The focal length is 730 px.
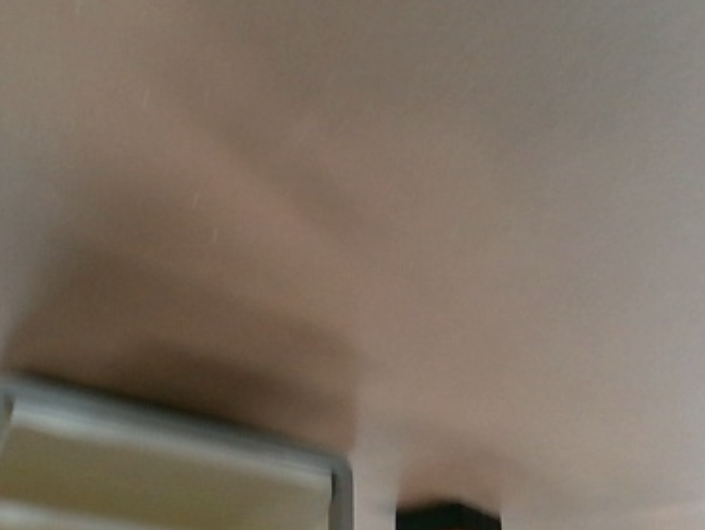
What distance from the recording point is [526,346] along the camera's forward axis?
0.419m

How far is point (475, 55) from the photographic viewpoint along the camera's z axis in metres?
0.256

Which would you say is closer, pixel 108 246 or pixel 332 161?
pixel 332 161

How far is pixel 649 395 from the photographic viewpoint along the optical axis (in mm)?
466

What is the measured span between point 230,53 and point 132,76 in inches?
1.51

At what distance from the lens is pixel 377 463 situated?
59.0cm

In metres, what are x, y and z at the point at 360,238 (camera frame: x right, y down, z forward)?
(0.003, -0.012, 0.340)

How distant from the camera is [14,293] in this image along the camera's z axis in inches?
15.27

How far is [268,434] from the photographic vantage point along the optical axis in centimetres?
54.8

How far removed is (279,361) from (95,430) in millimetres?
150

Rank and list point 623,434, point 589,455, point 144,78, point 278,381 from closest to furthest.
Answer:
point 144,78 < point 278,381 < point 623,434 < point 589,455

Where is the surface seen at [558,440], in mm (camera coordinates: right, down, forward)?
(147, 126, 531)

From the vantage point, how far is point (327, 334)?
41.6cm

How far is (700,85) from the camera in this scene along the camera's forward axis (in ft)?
0.872

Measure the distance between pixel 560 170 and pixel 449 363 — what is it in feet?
0.557

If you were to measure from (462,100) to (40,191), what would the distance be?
0.608ft

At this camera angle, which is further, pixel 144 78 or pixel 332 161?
pixel 332 161

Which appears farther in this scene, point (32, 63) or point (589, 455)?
point (589, 455)

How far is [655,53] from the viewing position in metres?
0.255

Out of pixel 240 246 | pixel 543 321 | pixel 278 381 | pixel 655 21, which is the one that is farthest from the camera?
pixel 278 381

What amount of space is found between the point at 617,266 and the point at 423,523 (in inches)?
15.91

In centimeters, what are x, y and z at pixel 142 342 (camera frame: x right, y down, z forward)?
(-12.8, 4.7, 43.2)

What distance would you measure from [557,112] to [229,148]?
12.4cm
